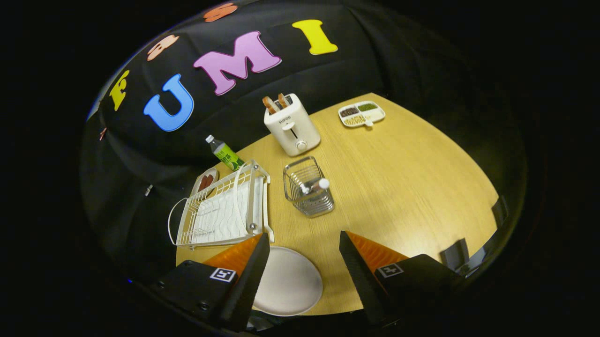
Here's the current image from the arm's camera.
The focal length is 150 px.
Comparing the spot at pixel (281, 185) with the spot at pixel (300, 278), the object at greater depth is the spot at pixel (281, 185).
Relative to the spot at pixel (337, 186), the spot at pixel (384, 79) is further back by 29.5 cm.
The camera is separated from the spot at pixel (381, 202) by 26.7 cm.
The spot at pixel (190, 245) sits 42.7 cm from the camera.
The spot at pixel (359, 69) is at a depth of 58.7 cm.
